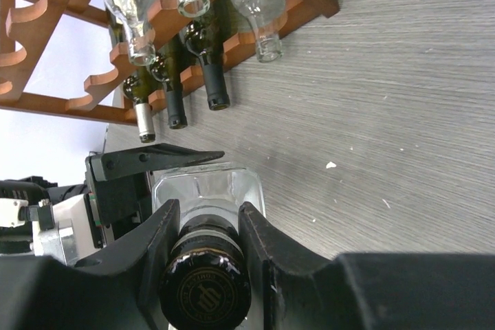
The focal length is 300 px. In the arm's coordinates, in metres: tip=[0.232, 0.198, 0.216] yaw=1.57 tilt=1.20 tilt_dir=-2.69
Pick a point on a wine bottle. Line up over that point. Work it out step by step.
Wine bottle: pixel (167, 67)
Going straight down, the gripper lands at: (368, 203)
Offset right in the image ≈ -0.263 m
Offset up in the image ≈ 0.214 m
Image right, in the arm's axes = (cos(yaw), sin(yaw)) = (cos(1.57), sin(1.57)) = (0.001, 1.000)
Image up, in the arm's axes = (-sin(yaw), cos(yaw)) = (-1.000, 0.001)
Move = offset right × image right + offset up × image up = -0.263 × (0.001, 1.000) + 0.214 × (-1.000, 0.001) = (-0.214, -0.263) m
Goal = tip + move = (0.232, 0.198) + (-0.214, -0.263) = (0.018, -0.065) m
Distance to move = √((-0.214)² + (-0.263)²) = 0.339 m
Already lined up (within 0.02 m)? 0.339 ≥ 0.02, so no
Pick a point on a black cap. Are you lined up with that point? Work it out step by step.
Black cap: pixel (218, 97)
Going straight down, the gripper lands at: (368, 203)
Offset right in the image ≈ -0.165 m
Offset up in the image ≈ 0.140 m
Image right, in the arm's axes = (cos(yaw), sin(yaw)) = (cos(1.57), sin(1.57)) = (0.001, 1.000)
Image up, in the arm's axes = (-sin(yaw), cos(yaw)) = (-1.000, 0.001)
Move = offset right × image right + offset up × image up = -0.165 × (0.001, 1.000) + 0.140 × (-1.000, 0.001) = (-0.140, -0.165) m
Goal = tip + move = (0.232, 0.198) + (-0.140, -0.165) = (0.092, 0.033) m
Distance to move = √((-0.140)² + (-0.165)²) = 0.216 m
Lined up (within 0.02 m)? 0.216 ≥ 0.02, so no
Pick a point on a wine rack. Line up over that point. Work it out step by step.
Wine rack: pixel (27, 23)
Going straight down, the gripper lands at: (368, 203)
Offset right in the image ≈ -0.207 m
Offset up in the image ≈ 0.176 m
Image right, in the arm's axes = (cos(yaw), sin(yaw)) = (cos(1.57), sin(1.57)) = (0.001, 1.000)
Image up, in the arm's axes = (-sin(yaw), cos(yaw)) = (-1.000, 0.001)
Move = offset right × image right + offset up × image up = -0.207 × (0.001, 1.000) + 0.176 × (-1.000, 0.001) = (-0.176, -0.207) m
Goal = tip + move = (0.232, 0.198) + (-0.176, -0.207) = (0.056, -0.009) m
Distance to move = √((-0.176)² + (-0.207)²) = 0.272 m
Already lined up (within 0.02 m)? 0.272 ≥ 0.02, so no
